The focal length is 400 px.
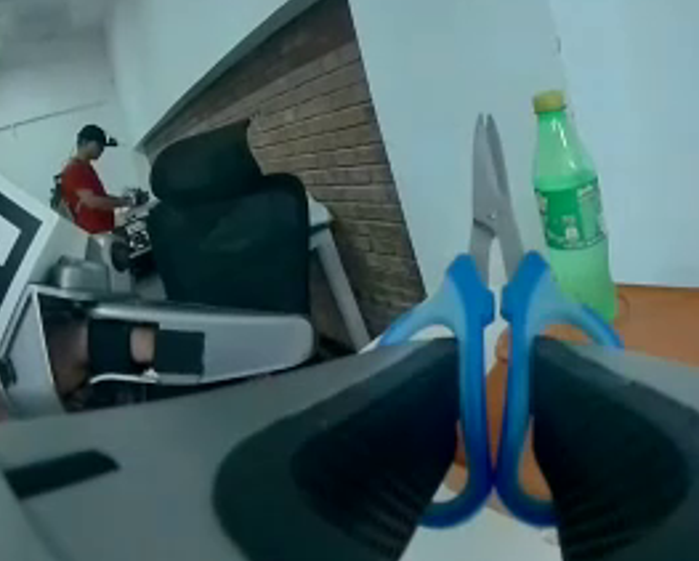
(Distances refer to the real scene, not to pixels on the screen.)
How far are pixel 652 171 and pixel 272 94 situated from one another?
1385 millimetres

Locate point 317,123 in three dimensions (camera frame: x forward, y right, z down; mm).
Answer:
(1302, -126, -507)

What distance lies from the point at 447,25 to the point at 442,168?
9.34 inches

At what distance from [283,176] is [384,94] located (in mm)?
364

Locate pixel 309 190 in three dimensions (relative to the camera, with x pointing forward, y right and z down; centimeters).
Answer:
(156.5, -16.0, -33.6)

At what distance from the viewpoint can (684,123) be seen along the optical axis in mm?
410

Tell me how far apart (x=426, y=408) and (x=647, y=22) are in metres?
0.611

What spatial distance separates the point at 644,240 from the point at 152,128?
142.16 inches

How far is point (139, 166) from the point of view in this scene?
17.330 ft

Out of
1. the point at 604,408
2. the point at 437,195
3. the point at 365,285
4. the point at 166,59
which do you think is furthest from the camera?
the point at 166,59

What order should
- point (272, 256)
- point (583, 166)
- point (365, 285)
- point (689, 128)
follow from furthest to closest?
1. point (365, 285)
2. point (272, 256)
3. point (689, 128)
4. point (583, 166)

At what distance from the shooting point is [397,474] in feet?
0.313

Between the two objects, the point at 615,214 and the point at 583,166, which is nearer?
the point at 583,166

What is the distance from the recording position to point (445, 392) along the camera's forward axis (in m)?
0.110

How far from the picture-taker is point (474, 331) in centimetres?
11.3

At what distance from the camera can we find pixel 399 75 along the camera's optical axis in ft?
2.006

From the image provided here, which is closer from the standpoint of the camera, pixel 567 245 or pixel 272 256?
pixel 567 245

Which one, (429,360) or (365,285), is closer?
(429,360)

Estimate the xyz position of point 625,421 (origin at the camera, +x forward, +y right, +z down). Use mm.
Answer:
(66, 49, 31)

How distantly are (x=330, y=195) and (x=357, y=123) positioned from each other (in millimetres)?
360

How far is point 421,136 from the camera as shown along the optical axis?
2.100 ft

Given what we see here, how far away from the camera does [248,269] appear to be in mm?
1011

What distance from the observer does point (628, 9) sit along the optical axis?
38.4 cm
